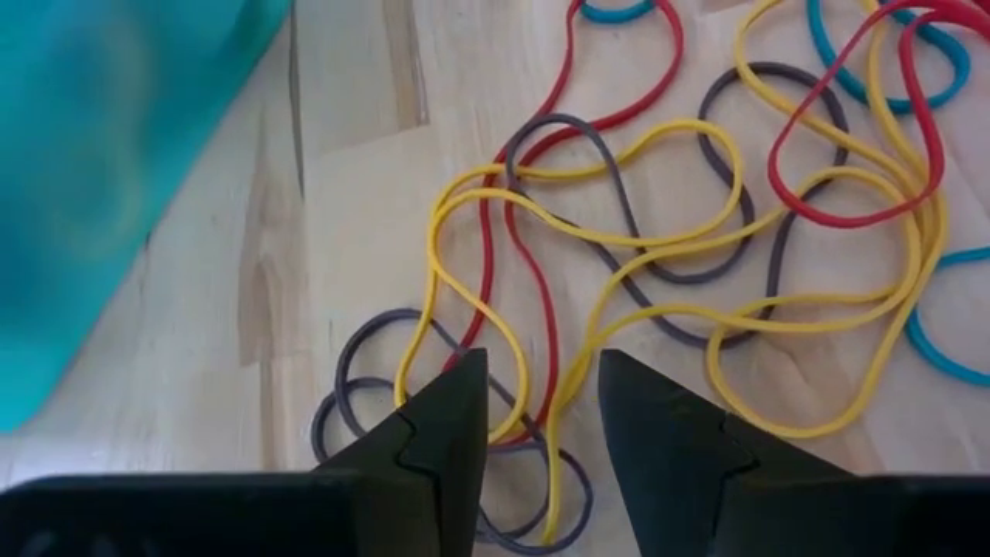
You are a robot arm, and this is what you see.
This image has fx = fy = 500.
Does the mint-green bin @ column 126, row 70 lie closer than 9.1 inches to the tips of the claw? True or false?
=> true
